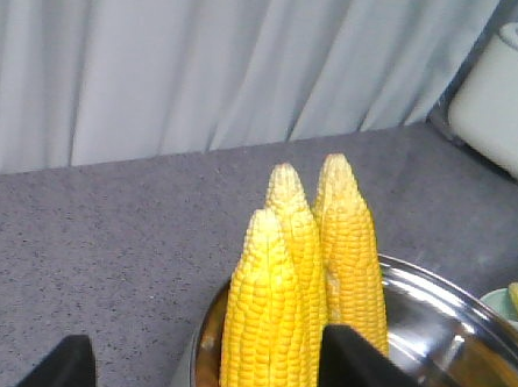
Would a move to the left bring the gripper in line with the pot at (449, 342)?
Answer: no
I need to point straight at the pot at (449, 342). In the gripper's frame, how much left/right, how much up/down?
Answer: right 17.5 centimeters; down 15.1 centimeters
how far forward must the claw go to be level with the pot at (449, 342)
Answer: 23.9 centimeters
